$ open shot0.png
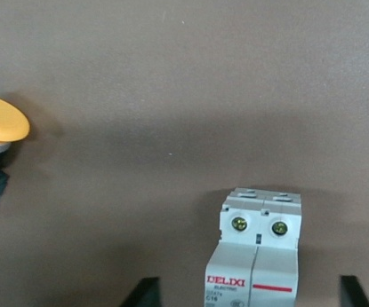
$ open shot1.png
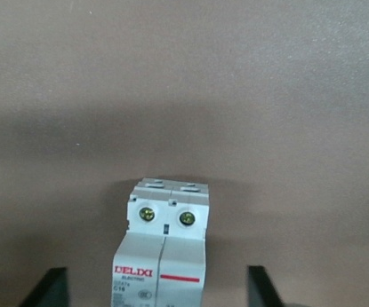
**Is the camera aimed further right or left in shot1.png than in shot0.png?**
right

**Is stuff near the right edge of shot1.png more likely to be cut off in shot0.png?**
yes

